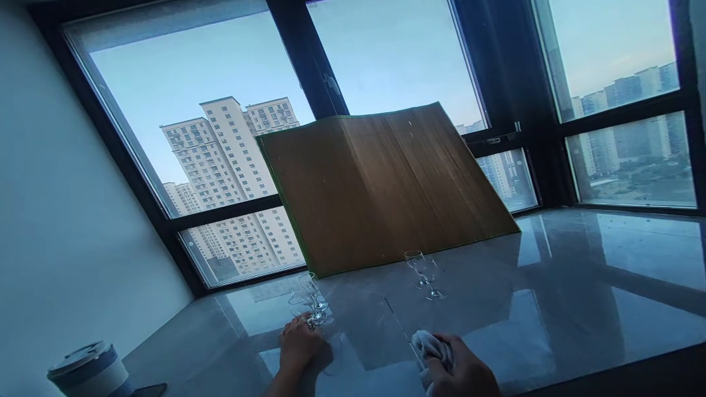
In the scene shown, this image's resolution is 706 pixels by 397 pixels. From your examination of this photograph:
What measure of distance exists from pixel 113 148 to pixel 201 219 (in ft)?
1.632

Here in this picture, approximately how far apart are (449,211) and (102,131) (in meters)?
1.448

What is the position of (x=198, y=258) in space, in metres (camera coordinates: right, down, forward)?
(-0.777, 0.403, 0.955)

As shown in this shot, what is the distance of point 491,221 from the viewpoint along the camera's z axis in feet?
2.852

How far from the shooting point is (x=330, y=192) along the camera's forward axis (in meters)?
0.820

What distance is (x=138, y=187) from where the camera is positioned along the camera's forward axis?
81.6 cm

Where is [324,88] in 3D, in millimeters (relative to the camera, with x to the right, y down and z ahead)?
(-121, -590, 865)

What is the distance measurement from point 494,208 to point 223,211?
1.185 meters

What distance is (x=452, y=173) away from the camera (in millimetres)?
920

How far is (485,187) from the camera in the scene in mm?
919

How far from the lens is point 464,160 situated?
0.941 m

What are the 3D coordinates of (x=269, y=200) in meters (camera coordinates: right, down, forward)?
(-0.386, 0.011, 0.920)

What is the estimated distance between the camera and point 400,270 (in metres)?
0.704

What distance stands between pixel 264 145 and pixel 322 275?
2.469ft

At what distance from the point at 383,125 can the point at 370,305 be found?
0.902m

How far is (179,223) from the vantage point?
2.879 feet

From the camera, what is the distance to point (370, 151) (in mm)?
887

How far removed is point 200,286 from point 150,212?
20.28 inches
